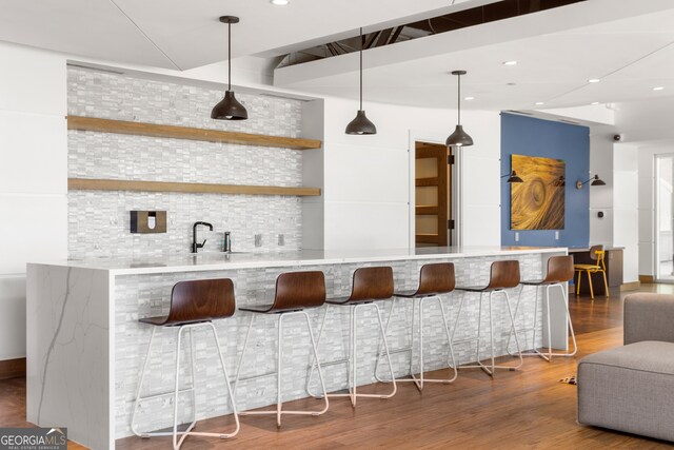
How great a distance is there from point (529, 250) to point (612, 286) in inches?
234

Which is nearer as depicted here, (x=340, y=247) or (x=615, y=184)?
(x=340, y=247)

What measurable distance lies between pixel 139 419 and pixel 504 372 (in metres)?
3.03

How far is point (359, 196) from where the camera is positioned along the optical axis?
795 cm

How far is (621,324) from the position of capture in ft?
27.4

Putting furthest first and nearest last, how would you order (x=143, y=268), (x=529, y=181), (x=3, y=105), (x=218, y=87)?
(x=529, y=181), (x=218, y=87), (x=3, y=105), (x=143, y=268)

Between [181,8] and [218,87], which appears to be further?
[218,87]

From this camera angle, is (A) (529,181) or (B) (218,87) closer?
(B) (218,87)

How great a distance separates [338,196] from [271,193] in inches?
32.6

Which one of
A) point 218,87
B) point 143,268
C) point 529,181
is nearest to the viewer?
point 143,268

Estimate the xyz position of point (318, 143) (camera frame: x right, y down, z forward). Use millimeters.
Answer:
(-189, -833, 7590)

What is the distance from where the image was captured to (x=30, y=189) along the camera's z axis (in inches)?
222

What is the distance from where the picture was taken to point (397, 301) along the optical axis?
578 centimetres

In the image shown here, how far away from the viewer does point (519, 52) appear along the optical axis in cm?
558

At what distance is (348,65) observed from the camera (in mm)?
6406

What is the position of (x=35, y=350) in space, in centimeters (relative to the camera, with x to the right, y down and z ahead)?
(-183, 76, 448)

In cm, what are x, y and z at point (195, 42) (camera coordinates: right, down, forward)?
(-102, -131, 530)

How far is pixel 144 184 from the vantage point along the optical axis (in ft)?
20.6

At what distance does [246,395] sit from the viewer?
188 inches

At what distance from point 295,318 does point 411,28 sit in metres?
2.54

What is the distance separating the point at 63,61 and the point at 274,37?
184cm

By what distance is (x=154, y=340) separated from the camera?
4297 millimetres

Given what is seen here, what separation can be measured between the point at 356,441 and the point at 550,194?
777 centimetres
